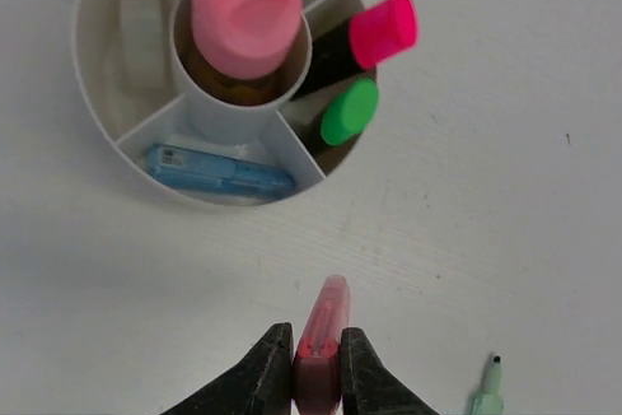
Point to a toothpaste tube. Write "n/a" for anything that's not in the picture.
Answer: n/a
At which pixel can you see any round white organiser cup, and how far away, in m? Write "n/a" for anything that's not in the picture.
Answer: x=221, y=120, 0.244 m
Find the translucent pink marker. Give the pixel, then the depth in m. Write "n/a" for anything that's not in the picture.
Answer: x=323, y=330, 0.149 m
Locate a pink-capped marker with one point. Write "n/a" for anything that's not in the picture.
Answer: x=382, y=28
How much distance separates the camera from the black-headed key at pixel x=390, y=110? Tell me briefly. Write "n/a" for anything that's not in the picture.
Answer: n/a
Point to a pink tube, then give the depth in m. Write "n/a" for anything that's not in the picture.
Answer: x=244, y=9, 0.180 m
